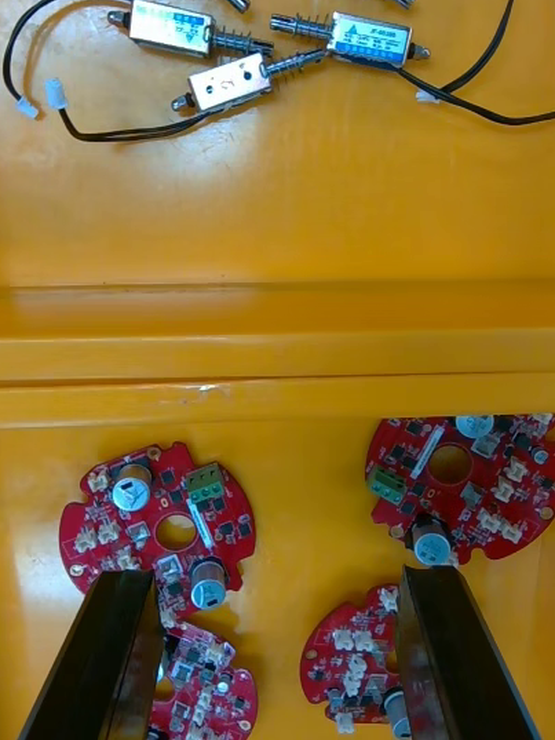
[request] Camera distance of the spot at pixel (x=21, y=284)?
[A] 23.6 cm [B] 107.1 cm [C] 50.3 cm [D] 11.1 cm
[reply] [A] 23.6 cm
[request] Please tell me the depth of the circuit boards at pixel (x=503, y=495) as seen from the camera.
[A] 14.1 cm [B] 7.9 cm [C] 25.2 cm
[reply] [C] 25.2 cm
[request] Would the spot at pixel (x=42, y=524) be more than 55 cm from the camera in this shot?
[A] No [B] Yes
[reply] [A] No
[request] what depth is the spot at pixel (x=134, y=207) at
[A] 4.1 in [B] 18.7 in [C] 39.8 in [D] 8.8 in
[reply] [D] 8.8 in
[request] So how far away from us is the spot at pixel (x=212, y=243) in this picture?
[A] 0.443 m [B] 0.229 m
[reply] [B] 0.229 m
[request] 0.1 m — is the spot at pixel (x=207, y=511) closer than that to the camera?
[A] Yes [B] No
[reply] [B] No
